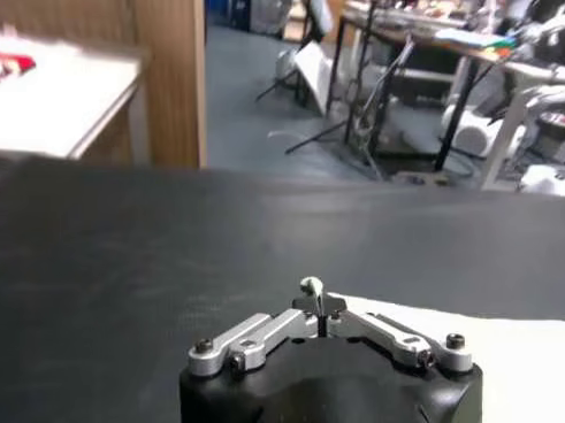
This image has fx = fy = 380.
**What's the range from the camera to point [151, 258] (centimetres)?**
Maybe 30.7 cm.

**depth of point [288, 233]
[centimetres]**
About 35.1 cm from the camera.

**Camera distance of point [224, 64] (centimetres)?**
I'd say 395.8 cm.

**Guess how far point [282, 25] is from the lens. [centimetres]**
It's 536.8 cm away.

